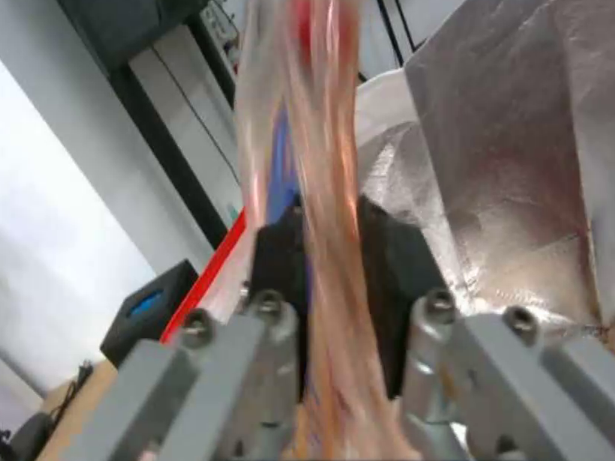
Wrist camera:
Identify whichever of the surface at [0, 405] and the surface at [210, 102] lies farther from the camera.
[1] the surface at [0, 405] [2] the surface at [210, 102]
[2] the surface at [210, 102]
For the log: distance between the surface at [210, 102] and the surface at [215, 101]?
[1] 2.1 cm [2] 3.7 cm
[2] 3.7 cm
From this vantage point, how far off is the surface at [215, 101]?
[1] 132.1 cm [2] 283.5 cm [3] 608.0 cm
[1] 132.1 cm
Is the surface at [218, 130] or the surface at [154, 264] the nearer one?
[1] the surface at [154, 264] [2] the surface at [218, 130]
[1] the surface at [154, 264]
How far does the surface at [163, 279] lie from the point of view of this shot?
[1] 45.4 cm [2] 81.3 cm [3] 25.4 cm
[2] 81.3 cm
Guess how far the surface at [332, 164] is from the lens.
[1] 12.5 cm [2] 27.4 cm
[1] 12.5 cm
Find the distance between the surface at [0, 405] and the surface at [163, 279].
[1] 63.7 cm [2] 28.1 cm [3] 42.3 cm
[1] 63.7 cm
